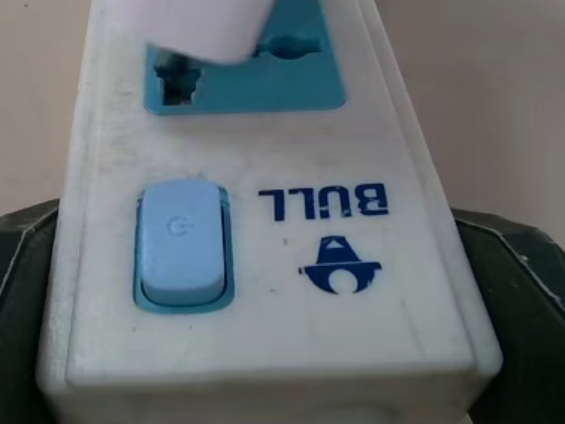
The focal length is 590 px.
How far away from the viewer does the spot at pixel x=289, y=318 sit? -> 0.07 meters
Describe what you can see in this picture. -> A scuffed white power strip with a pale blue switch button, a teal socket panel and an upside-down dark blue BULL logo sits between two dark gripper jaws, with a blurry white object over the socket.
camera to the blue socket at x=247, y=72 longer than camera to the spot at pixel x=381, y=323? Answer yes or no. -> Yes
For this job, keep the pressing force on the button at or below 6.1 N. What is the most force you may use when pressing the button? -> 6.1 N
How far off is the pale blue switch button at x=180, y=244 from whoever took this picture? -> 0.07 meters
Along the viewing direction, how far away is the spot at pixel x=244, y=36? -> 0.09 meters
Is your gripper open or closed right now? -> Open, with the jaws apart
